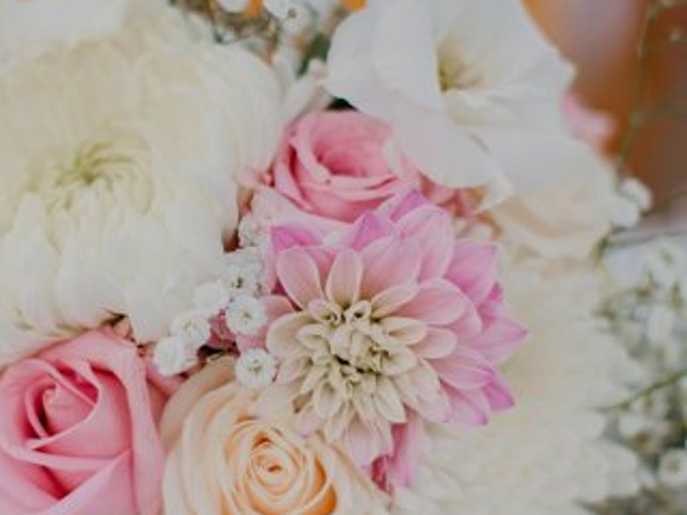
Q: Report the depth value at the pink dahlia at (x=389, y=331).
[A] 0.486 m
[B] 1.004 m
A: A
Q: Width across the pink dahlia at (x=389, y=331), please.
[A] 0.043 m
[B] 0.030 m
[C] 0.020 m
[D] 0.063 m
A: D
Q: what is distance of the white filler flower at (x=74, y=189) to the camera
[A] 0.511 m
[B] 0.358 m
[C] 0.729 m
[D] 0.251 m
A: A
